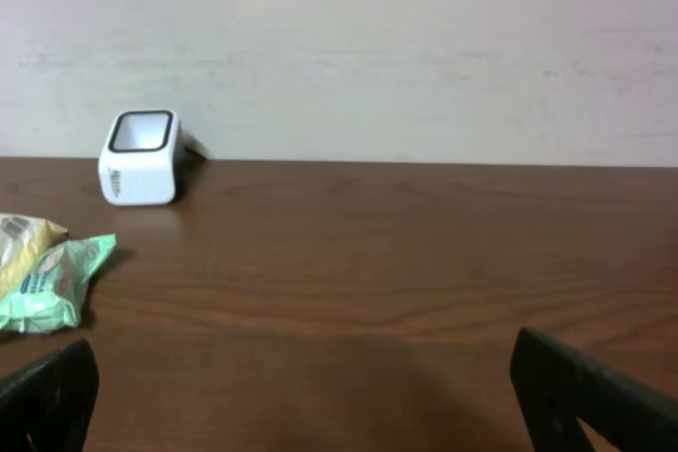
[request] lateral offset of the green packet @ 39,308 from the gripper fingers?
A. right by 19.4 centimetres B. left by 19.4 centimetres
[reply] B.
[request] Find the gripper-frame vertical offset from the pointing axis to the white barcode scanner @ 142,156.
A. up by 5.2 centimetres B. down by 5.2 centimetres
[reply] B.
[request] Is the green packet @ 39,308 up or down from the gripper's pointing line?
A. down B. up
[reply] A.
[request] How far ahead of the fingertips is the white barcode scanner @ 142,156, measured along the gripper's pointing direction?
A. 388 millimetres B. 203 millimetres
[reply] A.
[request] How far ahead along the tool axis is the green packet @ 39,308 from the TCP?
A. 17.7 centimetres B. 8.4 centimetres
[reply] A.
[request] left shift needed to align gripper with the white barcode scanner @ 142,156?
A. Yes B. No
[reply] A.
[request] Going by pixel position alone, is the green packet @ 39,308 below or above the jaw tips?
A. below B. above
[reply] B.
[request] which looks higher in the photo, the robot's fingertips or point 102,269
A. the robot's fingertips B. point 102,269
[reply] B.
